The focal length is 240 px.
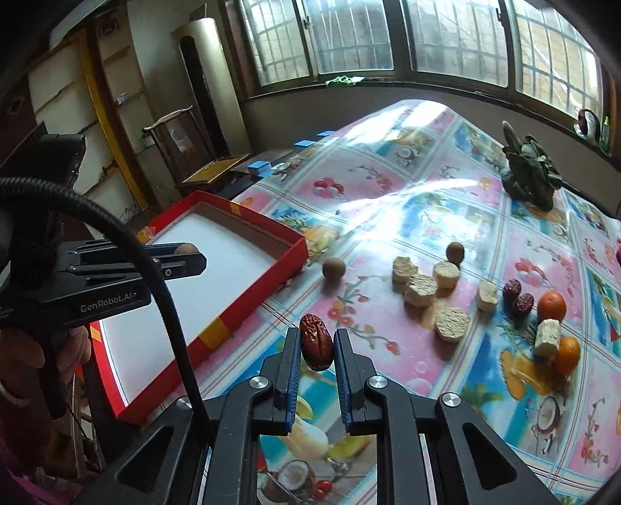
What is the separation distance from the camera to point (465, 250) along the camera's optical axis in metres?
0.227

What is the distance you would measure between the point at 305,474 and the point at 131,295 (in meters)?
0.157

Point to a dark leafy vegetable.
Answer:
[530,175]

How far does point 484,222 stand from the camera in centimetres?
25.2

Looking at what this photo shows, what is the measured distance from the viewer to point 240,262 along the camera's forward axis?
0.268 meters

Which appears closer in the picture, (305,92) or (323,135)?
(323,135)

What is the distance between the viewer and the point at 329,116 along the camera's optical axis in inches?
50.98

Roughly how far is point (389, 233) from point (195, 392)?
258 mm

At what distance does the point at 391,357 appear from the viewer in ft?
0.567

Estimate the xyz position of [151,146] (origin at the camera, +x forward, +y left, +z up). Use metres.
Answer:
(1.345, 1.242, 1.005)

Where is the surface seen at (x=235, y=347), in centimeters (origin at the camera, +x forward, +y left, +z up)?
(20.3, 6.9, -6.4)

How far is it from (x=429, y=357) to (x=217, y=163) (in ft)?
5.818

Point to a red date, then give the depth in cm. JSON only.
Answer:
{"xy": [316, 341], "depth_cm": 11.5}

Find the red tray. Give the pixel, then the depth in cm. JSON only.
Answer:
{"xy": [268, 280], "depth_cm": 22.3}

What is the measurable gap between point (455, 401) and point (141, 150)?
2128mm

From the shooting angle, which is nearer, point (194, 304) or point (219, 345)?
point (219, 345)

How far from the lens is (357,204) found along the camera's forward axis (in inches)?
12.60

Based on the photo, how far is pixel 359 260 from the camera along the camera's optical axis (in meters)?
0.247

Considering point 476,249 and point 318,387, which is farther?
point 476,249

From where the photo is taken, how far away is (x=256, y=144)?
5.964 ft
